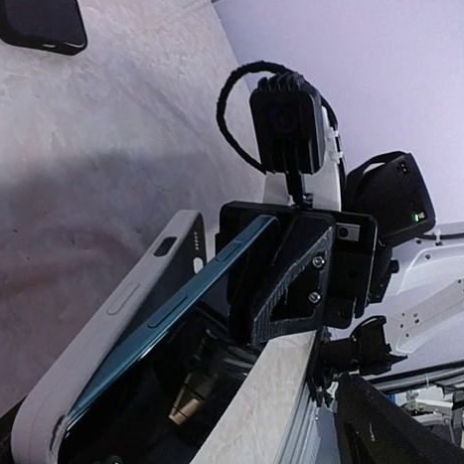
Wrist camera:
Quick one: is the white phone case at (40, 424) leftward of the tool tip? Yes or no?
yes

